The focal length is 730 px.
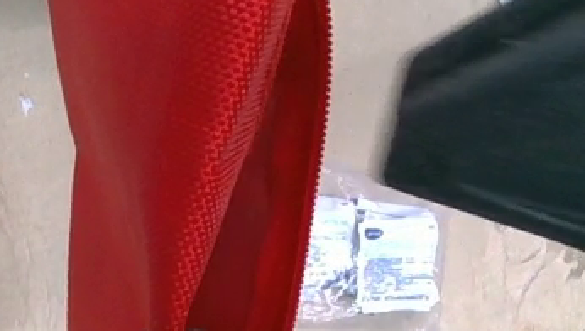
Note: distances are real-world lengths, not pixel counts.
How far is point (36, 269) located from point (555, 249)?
310mm

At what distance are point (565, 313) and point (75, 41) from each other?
40.8 centimetres

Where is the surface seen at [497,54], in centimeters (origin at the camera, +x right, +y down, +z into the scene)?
(3.0, -1.6, 11.3)

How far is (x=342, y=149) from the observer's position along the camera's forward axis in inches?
15.03

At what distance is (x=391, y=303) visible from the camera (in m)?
0.377

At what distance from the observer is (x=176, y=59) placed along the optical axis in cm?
10.2

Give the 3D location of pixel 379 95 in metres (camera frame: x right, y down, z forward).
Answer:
(0.044, -0.036, 0.395)

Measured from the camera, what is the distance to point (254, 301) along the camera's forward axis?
0.143 metres

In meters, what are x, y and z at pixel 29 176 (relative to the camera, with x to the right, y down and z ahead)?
(-0.113, 0.005, 0.302)

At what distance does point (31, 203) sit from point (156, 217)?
215 millimetres

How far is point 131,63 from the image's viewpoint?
11.0cm

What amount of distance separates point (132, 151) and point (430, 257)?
29.8cm

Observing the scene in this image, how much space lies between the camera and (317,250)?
0.365 m

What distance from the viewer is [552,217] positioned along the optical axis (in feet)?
0.337

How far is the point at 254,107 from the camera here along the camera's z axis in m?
0.104

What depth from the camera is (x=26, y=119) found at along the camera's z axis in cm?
30.3
